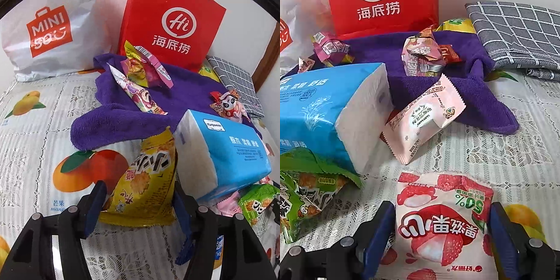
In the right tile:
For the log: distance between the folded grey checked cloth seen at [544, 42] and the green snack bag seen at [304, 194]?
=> A string stretched from the folded grey checked cloth seen at [544, 42] to the green snack bag seen at [304, 194] would measure 41.9 centimetres.
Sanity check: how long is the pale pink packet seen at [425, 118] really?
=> A ruler laid along the pale pink packet seen at [425, 118] would read about 7.5 centimetres.
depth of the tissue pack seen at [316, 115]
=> The distance from the camera to the tissue pack seen at [316, 115] comes out to 10.3 centimetres.
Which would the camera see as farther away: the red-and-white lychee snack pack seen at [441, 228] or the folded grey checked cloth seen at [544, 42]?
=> Of the red-and-white lychee snack pack seen at [441, 228] and the folded grey checked cloth seen at [544, 42], the one farther from the camera is the folded grey checked cloth.
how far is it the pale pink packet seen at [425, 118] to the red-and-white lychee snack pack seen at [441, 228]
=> The pale pink packet seen at [425, 118] and the red-and-white lychee snack pack seen at [441, 228] are 8.2 centimetres apart.
